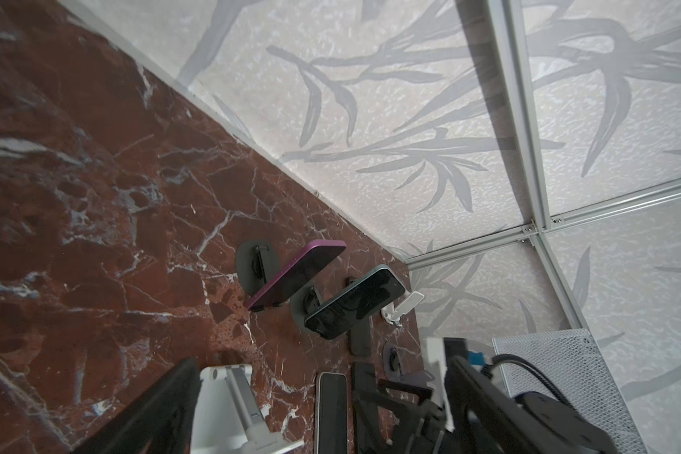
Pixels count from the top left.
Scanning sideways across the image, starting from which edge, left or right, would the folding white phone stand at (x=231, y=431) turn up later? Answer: right
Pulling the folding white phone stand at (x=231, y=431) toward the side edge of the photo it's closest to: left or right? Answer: left
